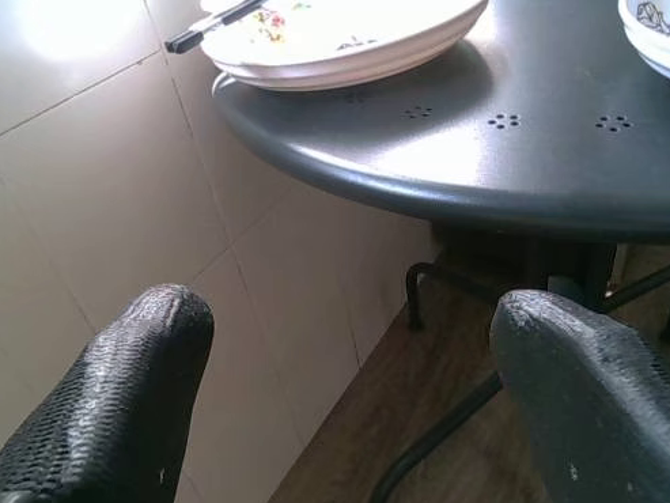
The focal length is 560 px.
Q: Verify: the spot at <98, 4> has smaller depth from the camera than the spot at <290, 120>. True or false?
A: false
Q: Of the spot at <108, 495> and the spot at <423, 210>, which one is farther from the camera?
A: the spot at <423, 210>
Q: Looking at this photo, what's the depth of the spot at <133, 171>? No need to be exact.
A: 53 cm
Q: Less than 3 cm between the lens and the spot at <120, 404>? True or false?
A: false
Q: Depth reading at the spot at <142, 63>? No need to be exact.
A: 52 cm
Q: how far is it the spot at <120, 404> to the spot at <423, 210>
No need to be exact.
A: 22 cm
Q: How distant is the spot at <133, 171> from the spot at <108, 495>? No need to be exact.
A: 51 cm
